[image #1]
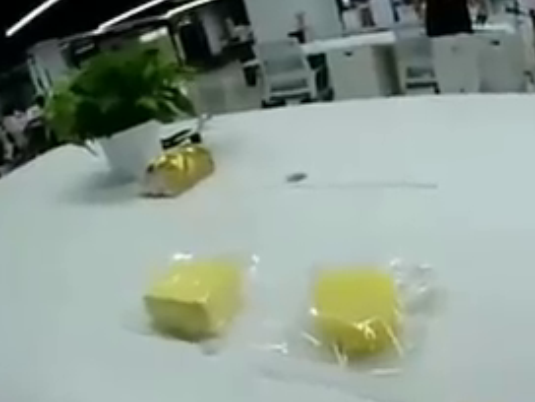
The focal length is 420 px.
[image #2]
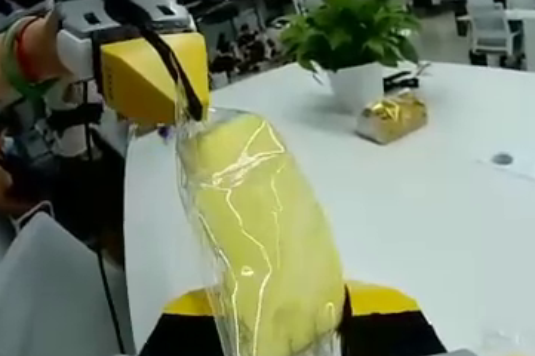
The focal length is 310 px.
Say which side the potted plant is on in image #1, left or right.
left
